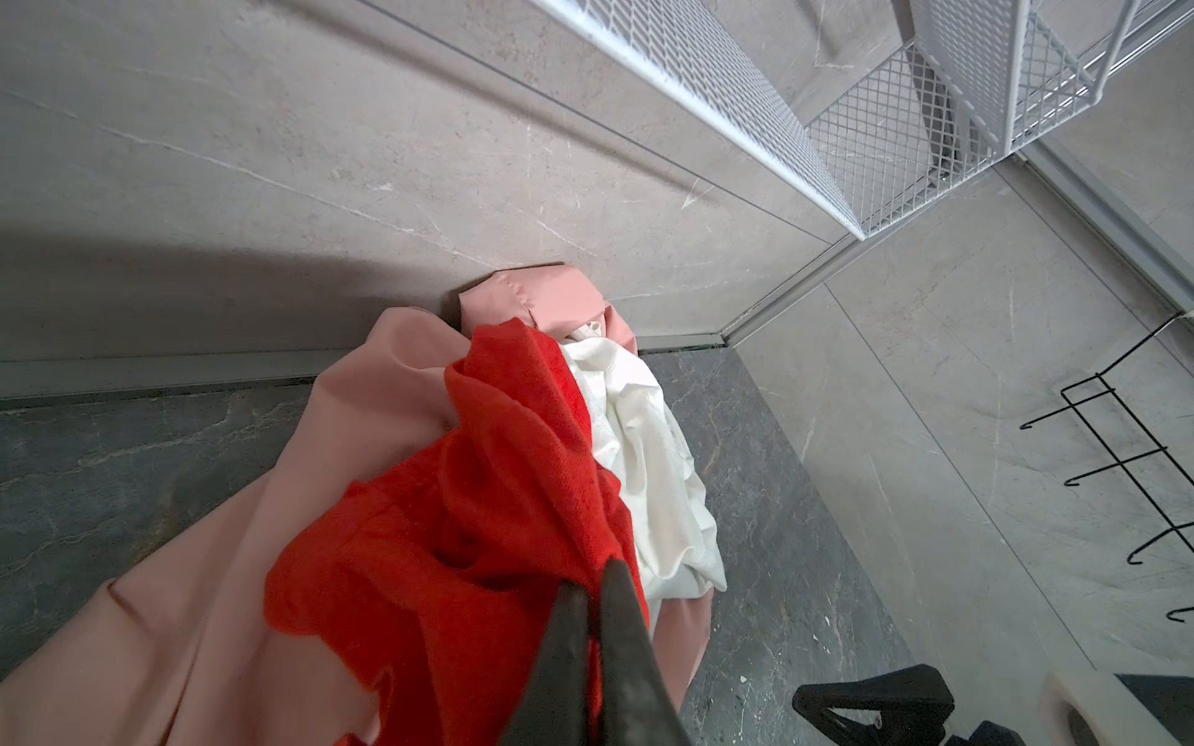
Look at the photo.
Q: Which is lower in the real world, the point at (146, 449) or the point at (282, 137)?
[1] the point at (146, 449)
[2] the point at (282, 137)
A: 1
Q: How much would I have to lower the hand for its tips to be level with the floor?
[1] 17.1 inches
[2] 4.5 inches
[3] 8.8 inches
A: 3
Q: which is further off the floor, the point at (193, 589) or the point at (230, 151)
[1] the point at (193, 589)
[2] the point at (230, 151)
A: 2
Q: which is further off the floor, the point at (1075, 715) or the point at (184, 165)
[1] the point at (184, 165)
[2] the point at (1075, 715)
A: 2
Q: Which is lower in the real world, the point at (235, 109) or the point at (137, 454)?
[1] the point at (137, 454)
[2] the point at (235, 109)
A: 1
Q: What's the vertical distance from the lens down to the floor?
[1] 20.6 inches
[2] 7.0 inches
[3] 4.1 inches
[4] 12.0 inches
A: 4
